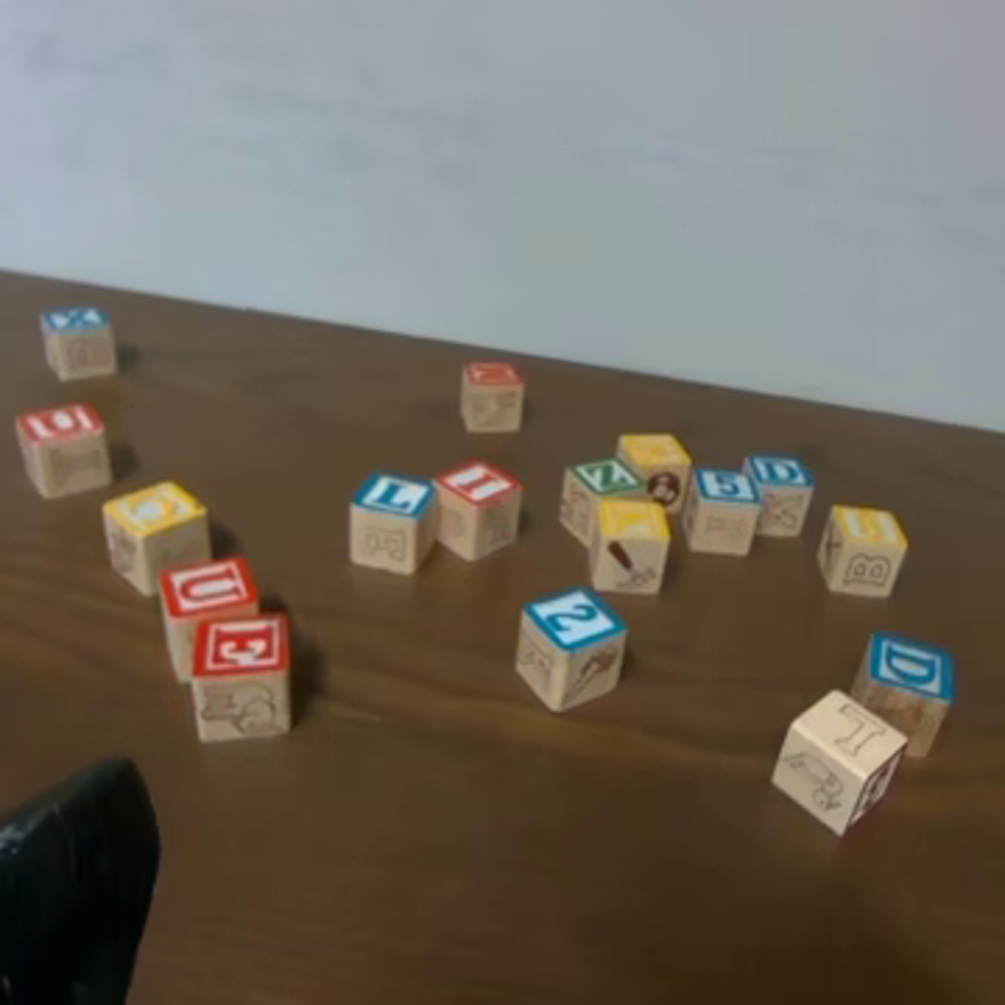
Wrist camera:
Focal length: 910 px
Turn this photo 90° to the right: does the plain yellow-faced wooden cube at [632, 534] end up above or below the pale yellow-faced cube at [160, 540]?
below
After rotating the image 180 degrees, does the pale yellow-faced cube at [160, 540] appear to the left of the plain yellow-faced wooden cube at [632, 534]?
no
